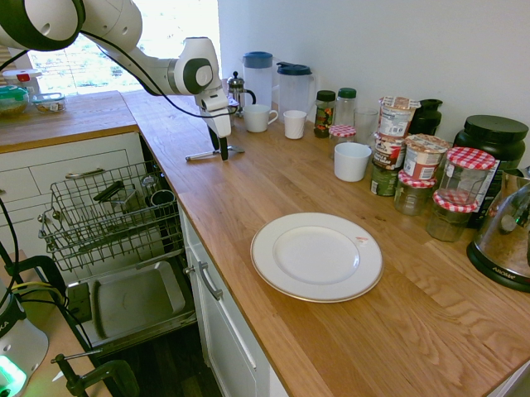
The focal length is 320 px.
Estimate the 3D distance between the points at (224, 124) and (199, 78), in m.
0.140
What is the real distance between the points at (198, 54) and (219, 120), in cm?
17.1
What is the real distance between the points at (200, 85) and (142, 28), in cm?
20.3
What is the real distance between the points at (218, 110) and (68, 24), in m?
0.459
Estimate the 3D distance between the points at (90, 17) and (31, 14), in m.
0.144
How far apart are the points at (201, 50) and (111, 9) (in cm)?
29.2
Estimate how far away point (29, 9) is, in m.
0.399
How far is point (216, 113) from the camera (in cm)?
87.0
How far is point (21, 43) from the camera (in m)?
0.431
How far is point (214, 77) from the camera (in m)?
0.869
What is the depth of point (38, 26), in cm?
41.3
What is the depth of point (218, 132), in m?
0.888
